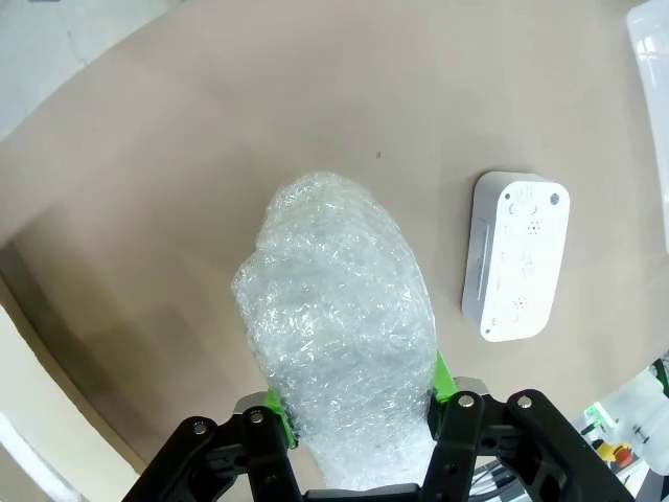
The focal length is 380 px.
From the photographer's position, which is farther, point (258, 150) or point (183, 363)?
point (183, 363)

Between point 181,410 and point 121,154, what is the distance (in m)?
0.265

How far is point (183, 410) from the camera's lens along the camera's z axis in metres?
0.360

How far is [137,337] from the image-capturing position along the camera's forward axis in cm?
32.6

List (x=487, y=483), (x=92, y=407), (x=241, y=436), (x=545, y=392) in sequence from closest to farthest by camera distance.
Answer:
(x=241, y=436) → (x=92, y=407) → (x=545, y=392) → (x=487, y=483)

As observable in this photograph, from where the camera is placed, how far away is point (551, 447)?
77 millimetres

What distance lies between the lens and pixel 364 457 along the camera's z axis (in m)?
0.126

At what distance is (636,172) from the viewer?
29.6 cm

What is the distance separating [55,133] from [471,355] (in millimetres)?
444

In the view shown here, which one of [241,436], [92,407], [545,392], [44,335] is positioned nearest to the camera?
[241,436]

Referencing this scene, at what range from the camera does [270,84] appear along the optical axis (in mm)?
257

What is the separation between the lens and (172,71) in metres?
0.247

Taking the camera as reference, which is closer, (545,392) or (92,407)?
(92,407)

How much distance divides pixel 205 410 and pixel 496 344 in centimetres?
30.9

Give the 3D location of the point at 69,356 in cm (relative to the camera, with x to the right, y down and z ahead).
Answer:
(-28.8, 10.9, 33.2)

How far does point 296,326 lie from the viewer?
0.107m

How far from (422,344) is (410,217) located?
0.200m

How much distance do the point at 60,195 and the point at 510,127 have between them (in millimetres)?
394

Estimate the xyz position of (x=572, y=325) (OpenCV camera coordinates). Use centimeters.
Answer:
(26.3, 7.7, 35.5)

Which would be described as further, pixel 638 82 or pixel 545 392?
pixel 545 392

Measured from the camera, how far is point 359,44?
9.84 inches

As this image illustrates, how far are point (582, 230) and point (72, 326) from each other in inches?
20.52

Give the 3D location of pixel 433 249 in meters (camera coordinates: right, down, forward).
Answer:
(0.084, -0.005, 0.311)
